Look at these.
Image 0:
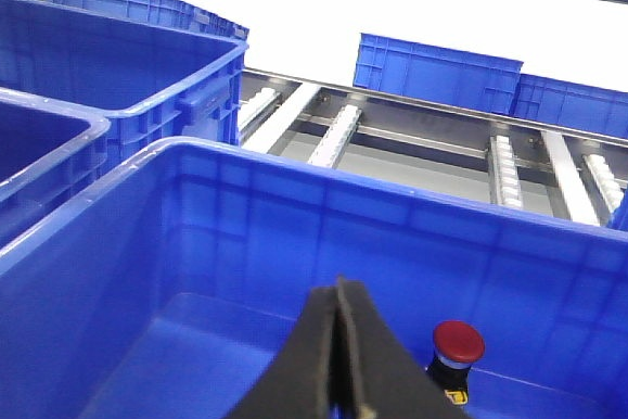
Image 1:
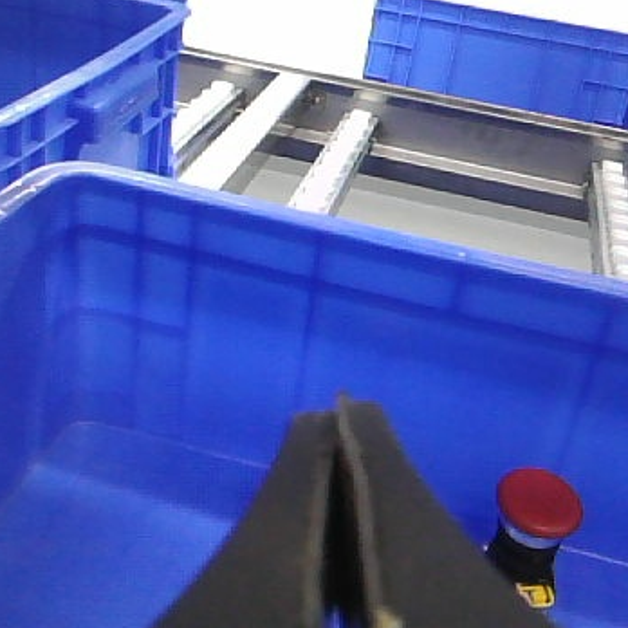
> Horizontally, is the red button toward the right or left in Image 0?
right
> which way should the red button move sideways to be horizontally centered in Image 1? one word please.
left
